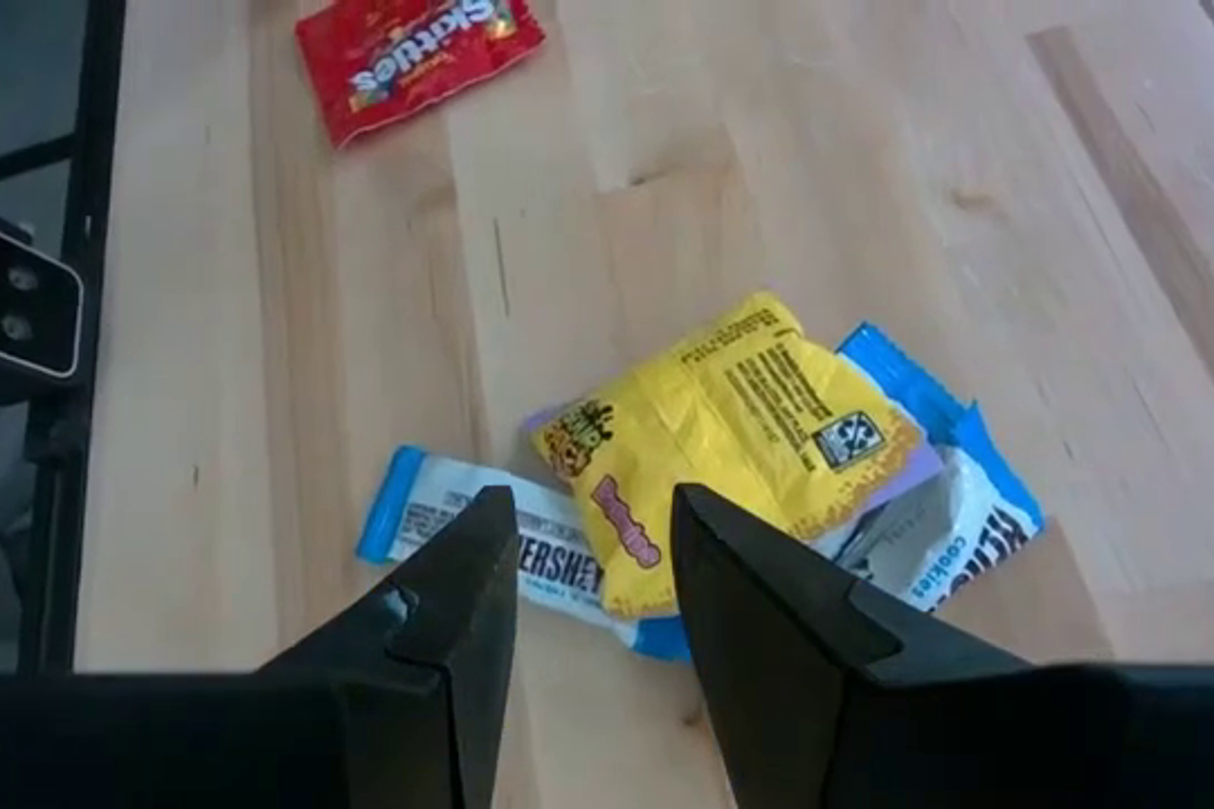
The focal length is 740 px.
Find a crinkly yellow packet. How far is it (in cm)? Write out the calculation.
Pixel: (749, 414)
Edge pixels: (588, 535), (860, 372)
Apparent span = √((860 - 588)² + (535 - 372)²) = 317 px
Actual span ≈ 7.2 cm
Distance from the camera = focal length · actual span / apparent span = 740 · 7.2 / 317 = 16.8 cm
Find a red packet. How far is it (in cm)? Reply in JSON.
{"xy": [394, 52], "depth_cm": 26.5}
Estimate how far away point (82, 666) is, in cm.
21.9
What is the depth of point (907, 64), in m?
0.219
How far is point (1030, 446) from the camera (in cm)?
17.6
